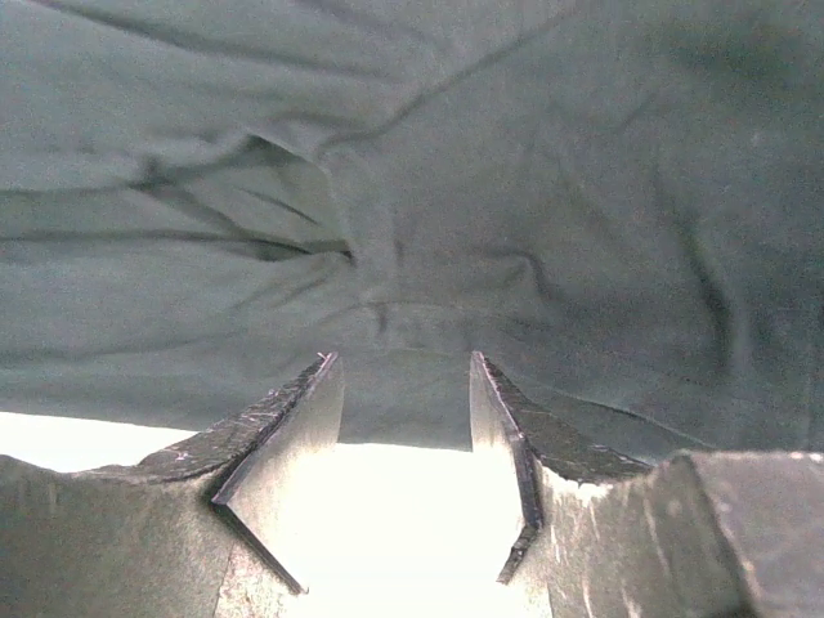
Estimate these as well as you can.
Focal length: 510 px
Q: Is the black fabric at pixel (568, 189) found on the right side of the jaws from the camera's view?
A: yes
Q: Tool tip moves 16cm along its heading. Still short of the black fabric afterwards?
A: no
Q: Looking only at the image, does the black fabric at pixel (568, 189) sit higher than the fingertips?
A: yes
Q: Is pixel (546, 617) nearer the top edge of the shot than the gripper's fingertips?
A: no
